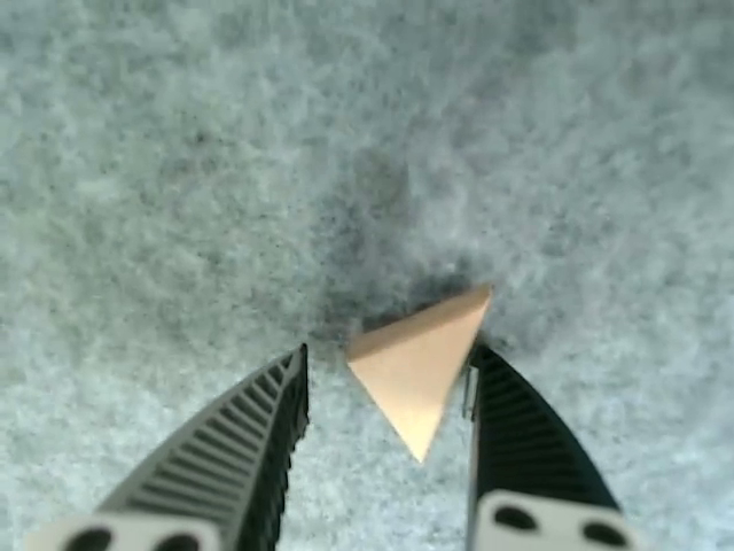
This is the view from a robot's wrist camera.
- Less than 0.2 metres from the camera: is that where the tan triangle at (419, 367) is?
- yes
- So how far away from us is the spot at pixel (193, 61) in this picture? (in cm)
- Maybe 9.7 centimetres.
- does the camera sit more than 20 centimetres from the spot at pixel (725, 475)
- no
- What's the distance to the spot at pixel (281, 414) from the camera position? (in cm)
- Roughly 10.0 centimetres from the viewpoint.
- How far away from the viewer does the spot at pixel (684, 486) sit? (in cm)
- The spot at pixel (684, 486) sits about 13.8 centimetres away.
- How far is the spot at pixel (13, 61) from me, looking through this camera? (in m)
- Somewhere near 0.101 metres.
